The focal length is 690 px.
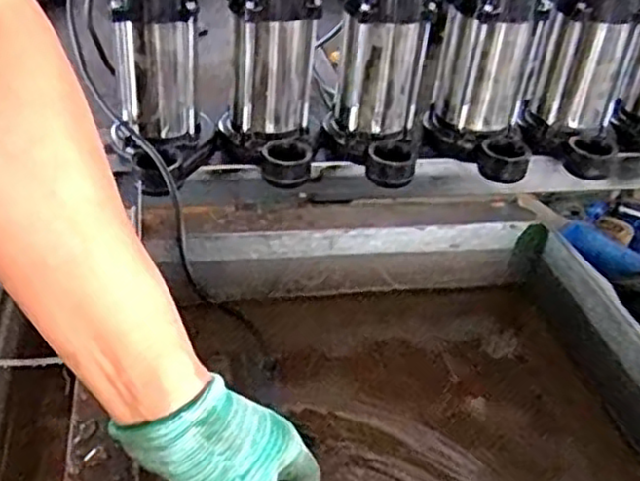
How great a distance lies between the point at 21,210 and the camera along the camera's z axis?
352 millimetres

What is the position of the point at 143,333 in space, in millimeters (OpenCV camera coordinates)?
(-98, 51, 381)

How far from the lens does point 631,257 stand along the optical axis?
1.96 metres

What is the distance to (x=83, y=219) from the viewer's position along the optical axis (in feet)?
1.20

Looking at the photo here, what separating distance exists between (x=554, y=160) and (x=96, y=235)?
2.121 ft

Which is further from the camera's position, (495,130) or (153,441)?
(495,130)

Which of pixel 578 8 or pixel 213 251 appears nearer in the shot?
pixel 213 251

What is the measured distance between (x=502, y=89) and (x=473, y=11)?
0.10 meters

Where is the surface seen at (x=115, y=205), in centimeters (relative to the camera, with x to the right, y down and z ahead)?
(-11.8, -2.0, 39.1)

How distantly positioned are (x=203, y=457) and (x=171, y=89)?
1.522 ft

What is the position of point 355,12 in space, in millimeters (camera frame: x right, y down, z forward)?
(37, -242, 720)

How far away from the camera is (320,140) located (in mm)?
844

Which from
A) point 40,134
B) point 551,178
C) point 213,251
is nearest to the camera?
point 40,134

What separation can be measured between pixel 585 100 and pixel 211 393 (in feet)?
2.14

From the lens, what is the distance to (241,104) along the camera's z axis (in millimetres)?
769

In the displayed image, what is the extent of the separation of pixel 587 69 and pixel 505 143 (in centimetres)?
13.4

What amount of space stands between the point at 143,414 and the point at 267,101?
469 millimetres

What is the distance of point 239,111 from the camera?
0.78m

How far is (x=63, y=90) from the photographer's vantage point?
1.216 ft

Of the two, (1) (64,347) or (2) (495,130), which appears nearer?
(1) (64,347)

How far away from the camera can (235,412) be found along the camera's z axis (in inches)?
16.09

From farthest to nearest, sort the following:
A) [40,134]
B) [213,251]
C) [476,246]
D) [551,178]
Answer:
1. [551,178]
2. [476,246]
3. [213,251]
4. [40,134]

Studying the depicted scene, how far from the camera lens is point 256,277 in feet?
2.39
